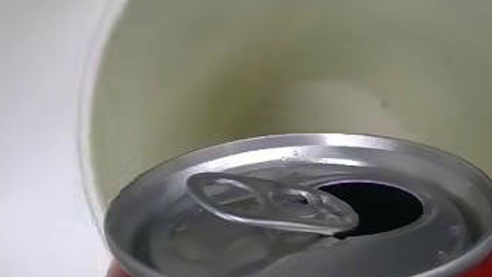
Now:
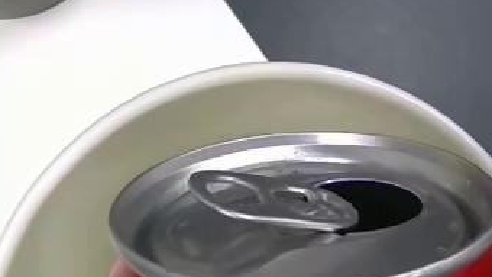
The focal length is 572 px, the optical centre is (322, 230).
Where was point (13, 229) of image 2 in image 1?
[100, 33]
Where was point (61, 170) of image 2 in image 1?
out of view
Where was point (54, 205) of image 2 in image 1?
[130, 19]
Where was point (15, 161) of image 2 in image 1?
hidden
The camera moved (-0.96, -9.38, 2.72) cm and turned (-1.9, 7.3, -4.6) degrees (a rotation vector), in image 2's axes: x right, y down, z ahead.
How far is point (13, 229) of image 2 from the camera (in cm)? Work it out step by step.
Same point in image 1: (100, 33)
Lens distortion: small
Without the rotation = (100, 33) rotated by (1.9, -7.3, 4.6) degrees = (27, -23)
Shift in y = -23 - 229 = -252 px
Pixels from centre = -23 - 230 = -253 px
Depth = (focal length * move down - pixels from centre * move ahead) / shift = (572 * (-9.38) - (-253) * 2.72) / (-252) = (-5365.36 - (-688.16)) / (-252) = -4677.2 / (-252) = 18.6 cm
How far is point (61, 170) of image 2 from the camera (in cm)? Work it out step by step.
Same point in image 1: out of view, so can't triangulate
Estimated depth ~ 18.4 cm
